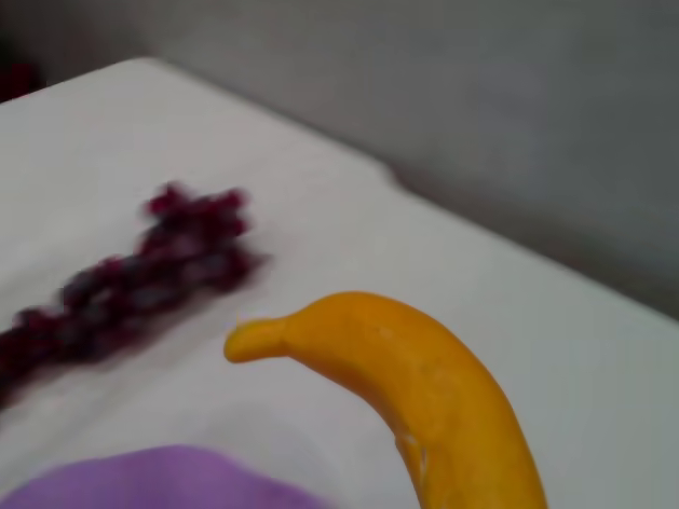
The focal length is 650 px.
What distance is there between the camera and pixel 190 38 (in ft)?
2.568

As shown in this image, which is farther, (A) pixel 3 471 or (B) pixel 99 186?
(B) pixel 99 186

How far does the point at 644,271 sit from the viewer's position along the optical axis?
505mm

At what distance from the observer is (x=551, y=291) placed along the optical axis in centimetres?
50.7

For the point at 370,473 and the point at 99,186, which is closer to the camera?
the point at 370,473

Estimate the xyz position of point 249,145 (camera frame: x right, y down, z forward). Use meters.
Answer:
(-0.094, -0.115, 0.685)

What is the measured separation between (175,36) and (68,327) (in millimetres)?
488

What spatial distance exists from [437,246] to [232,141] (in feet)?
0.865

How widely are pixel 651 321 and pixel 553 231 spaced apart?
0.354 ft

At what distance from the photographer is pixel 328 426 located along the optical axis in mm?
409

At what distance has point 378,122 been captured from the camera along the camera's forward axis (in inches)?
24.78

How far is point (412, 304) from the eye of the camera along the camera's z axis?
1.622 ft

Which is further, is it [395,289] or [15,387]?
[395,289]

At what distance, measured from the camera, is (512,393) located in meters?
0.430

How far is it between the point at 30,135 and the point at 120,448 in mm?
428

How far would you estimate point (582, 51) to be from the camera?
44.8 cm

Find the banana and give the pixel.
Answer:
[426,395]

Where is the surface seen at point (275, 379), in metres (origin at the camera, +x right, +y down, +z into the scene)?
(-0.043, 0.084, 0.438)
